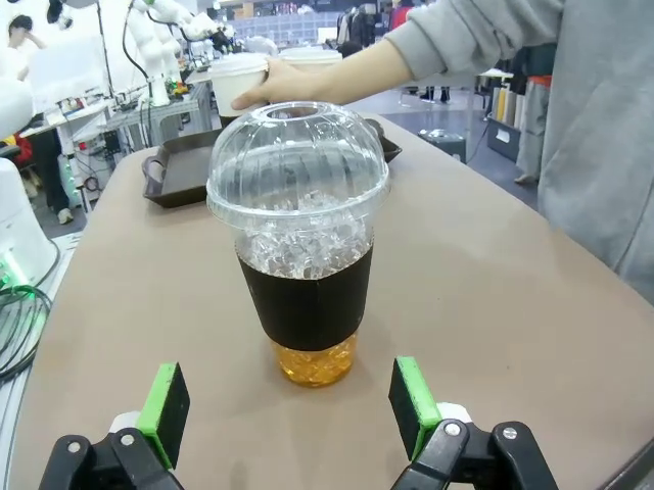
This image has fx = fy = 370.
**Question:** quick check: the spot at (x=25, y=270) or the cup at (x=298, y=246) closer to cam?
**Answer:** The cup at (x=298, y=246)

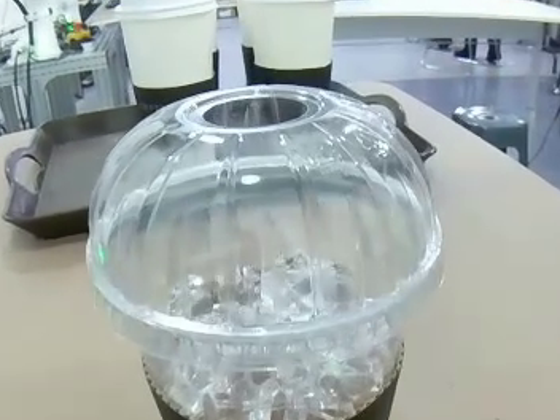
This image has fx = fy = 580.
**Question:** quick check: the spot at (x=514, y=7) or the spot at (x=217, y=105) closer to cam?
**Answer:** The spot at (x=217, y=105)

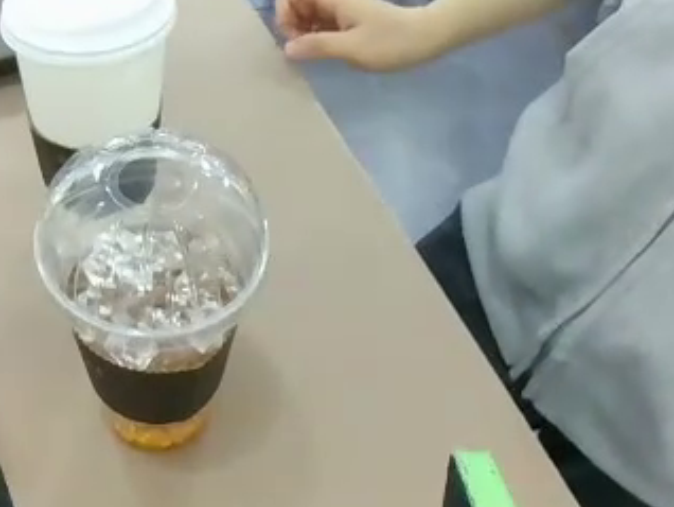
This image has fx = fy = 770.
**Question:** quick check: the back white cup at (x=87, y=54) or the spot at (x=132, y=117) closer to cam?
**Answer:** The back white cup at (x=87, y=54)

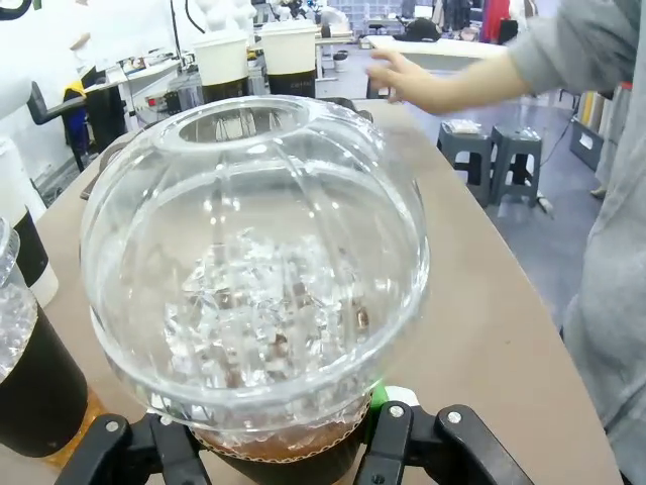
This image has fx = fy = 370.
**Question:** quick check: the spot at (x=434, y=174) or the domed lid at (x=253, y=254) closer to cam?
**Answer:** The domed lid at (x=253, y=254)

